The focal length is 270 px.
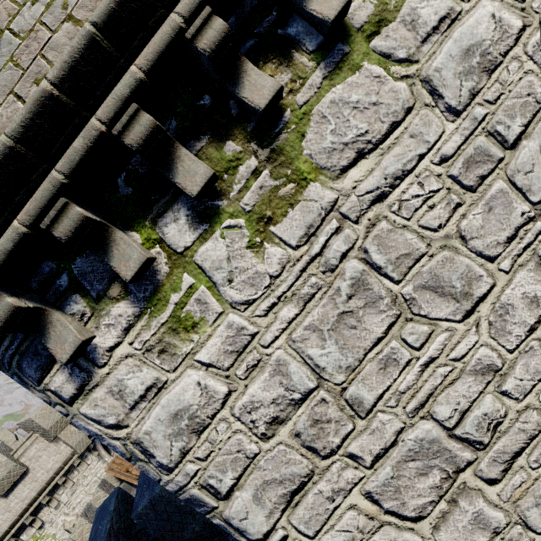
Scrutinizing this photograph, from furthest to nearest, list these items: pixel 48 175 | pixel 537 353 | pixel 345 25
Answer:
pixel 537 353, pixel 345 25, pixel 48 175

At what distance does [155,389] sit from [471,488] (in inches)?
140

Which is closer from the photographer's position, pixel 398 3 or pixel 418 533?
pixel 398 3

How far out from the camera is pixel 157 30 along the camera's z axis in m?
2.25

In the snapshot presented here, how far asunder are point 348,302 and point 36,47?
340 cm

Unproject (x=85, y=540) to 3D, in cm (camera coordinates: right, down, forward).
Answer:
(-691, 1010, 1012)

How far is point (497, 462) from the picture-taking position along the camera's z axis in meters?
2.93

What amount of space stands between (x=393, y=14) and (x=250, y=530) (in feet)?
17.9

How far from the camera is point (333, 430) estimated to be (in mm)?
2855

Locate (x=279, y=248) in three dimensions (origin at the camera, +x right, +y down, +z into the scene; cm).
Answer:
(9, -23, 272)

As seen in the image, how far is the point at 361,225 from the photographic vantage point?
2.73 m

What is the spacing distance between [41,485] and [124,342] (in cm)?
2017

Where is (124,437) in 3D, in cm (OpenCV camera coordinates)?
(-151, 172, 279)

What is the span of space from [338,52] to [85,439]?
22384 mm

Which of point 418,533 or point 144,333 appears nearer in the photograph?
point 144,333

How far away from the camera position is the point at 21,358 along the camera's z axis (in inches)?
107

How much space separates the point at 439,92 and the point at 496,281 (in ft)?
6.54

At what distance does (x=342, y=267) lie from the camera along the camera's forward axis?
9.04ft

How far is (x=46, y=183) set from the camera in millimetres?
2230

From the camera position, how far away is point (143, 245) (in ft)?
8.80

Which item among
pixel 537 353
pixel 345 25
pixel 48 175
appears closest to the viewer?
pixel 48 175

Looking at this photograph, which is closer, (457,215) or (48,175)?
(48,175)

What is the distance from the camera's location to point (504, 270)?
2.80m
